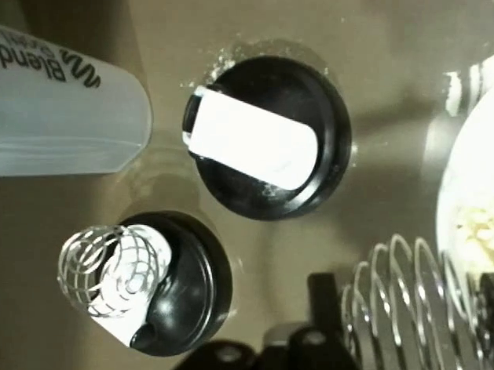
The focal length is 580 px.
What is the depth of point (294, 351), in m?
0.118
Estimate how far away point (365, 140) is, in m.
0.330
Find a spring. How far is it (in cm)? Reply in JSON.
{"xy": [110, 273], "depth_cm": 34.4}
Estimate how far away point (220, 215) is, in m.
0.371
